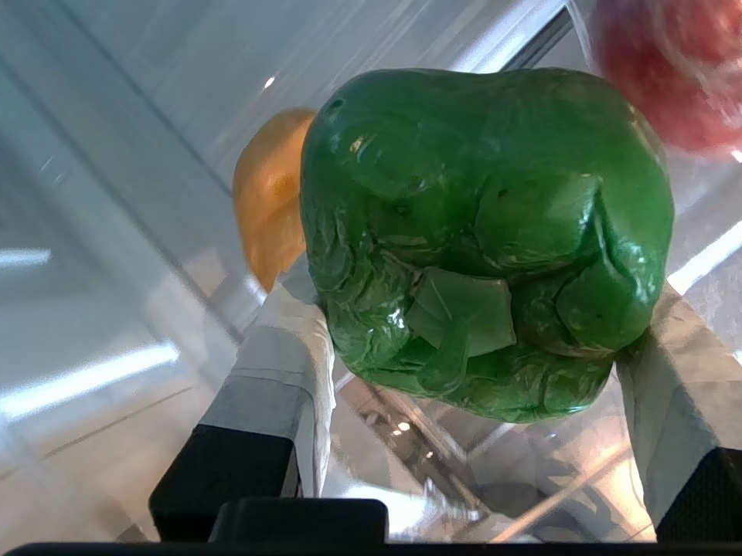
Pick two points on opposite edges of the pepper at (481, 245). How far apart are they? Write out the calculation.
Actual span ≈ 6.5 cm
Edge pixels: (307, 246), (668, 244)
Span in the image = √((668 − 307)² + (246 − 244)²) = 361 px
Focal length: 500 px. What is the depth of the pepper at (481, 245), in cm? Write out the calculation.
Distance = focal length × actual span / span in the image = 500 × 6.5 / 361 = 9.0 cm
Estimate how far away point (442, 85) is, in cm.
8.8
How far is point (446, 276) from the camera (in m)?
0.091
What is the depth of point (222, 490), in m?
0.062
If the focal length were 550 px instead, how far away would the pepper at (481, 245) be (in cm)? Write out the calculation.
Distance = focal length × actual span / span in the image = 550 × 6.5 / 361 = 9.9 cm
